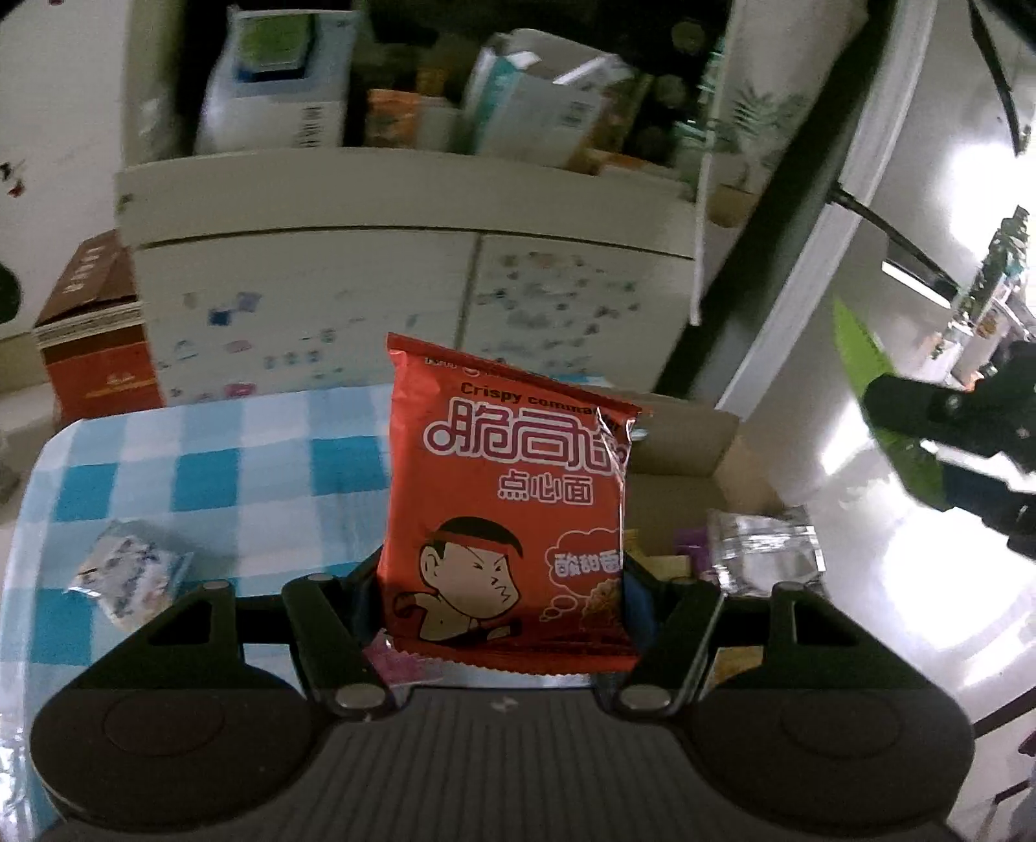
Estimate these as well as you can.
Which image half, right or left, should the arm drop a lid in so it shares a side with the part of the box at <680, 454>?
=> Right.
If you counted objects on each side of the photo's vertical midline, which side's count, left or right, would leave out the box at <680, 454>?
=> Left.
